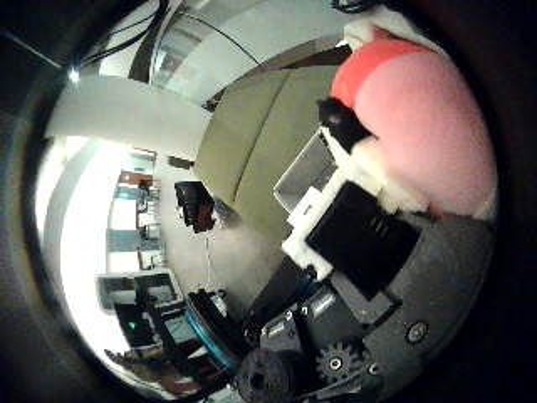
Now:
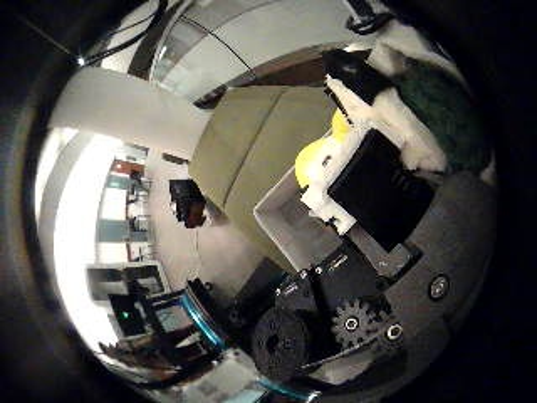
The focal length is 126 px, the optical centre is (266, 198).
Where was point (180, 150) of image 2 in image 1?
[184, 151]
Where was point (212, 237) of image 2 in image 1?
[223, 241]
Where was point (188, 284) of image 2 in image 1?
[190, 297]
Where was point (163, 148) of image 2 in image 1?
[166, 150]
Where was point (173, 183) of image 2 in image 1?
[178, 185]
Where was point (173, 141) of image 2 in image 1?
[176, 141]
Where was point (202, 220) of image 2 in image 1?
[212, 223]
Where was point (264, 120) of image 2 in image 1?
[271, 101]
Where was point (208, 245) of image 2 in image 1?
[220, 250]
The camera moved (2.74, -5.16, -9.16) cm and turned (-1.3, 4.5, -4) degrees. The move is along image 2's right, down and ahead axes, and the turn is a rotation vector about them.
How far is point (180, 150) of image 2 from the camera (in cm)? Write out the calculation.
Same point in image 1: (184, 151)
Lens distortion: too large to triangulate
Depth: about 98.7 cm
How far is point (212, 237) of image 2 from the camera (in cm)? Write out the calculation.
Same point in image 1: (223, 241)
Lens distortion: small
Without the rotation = (223, 241) rotated by (1.3, -4.5, 4) degrees = (209, 236)
Parallax in x = 209 - 212 = -3 px, too small to triangulate
Depth: about 136.3 cm
